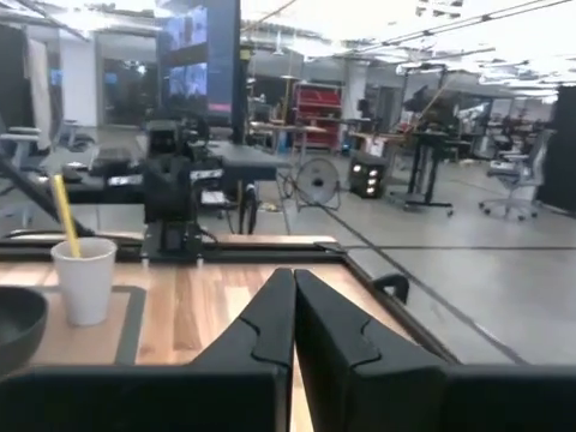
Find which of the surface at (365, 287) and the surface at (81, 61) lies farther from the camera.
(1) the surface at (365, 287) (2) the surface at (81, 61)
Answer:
2
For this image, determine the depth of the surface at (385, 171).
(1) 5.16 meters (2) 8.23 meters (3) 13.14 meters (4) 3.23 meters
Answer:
1
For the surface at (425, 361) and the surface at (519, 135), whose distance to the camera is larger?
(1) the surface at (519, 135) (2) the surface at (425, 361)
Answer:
1
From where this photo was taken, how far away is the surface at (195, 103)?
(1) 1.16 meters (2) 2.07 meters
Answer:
1
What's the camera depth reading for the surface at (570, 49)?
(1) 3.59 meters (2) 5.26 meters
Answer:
2
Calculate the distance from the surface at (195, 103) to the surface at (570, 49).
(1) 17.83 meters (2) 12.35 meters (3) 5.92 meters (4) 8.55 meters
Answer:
3
